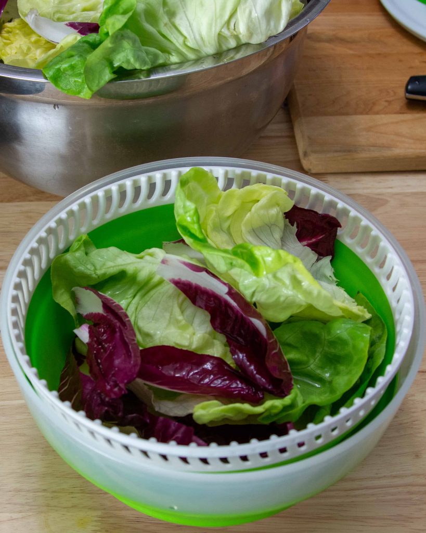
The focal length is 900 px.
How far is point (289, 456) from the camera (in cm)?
45.9
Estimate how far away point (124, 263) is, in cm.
55.0
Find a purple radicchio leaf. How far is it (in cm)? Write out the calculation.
Location: (233, 324)
Edge pixels: (169, 254), (290, 390)
Span in pixels = √((290 - 169)² + (390 - 254)²) = 182 px
Real span ≈ 10.4 cm
Distance = focal length · real span / span in pixels = 900 · 10.4 / 182 = 51.4 cm
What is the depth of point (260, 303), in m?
0.511
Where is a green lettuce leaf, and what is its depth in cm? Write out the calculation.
Location: (249, 259)
Edge pixels: (179, 183), (363, 319)
Span in pixels = √((363 - 179)² + (319 - 183)²) = 229 px
Real span ≈ 13.1 cm
Distance = focal length · real span / span in pixels = 900 · 13.1 / 229 = 51.5 cm
